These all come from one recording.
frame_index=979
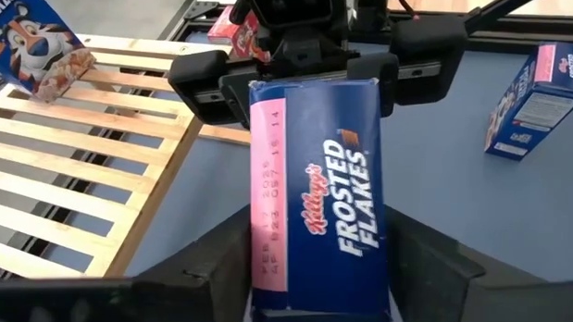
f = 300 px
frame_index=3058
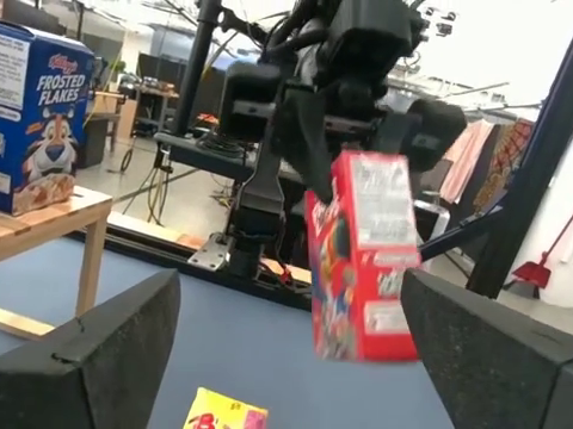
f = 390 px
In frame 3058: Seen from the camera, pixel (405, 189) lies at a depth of 230 millimeters.
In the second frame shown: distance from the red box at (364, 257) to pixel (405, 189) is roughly 50 millimeters
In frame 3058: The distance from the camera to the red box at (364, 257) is 212 millimeters.
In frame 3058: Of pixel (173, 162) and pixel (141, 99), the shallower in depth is pixel (173, 162).
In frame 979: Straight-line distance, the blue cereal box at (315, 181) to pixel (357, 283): 30 millimeters.
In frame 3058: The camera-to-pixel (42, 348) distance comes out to 59 millimeters.
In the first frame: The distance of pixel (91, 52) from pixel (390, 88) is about 369 millimeters.
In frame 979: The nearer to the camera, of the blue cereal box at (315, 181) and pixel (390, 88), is the blue cereal box at (315, 181).
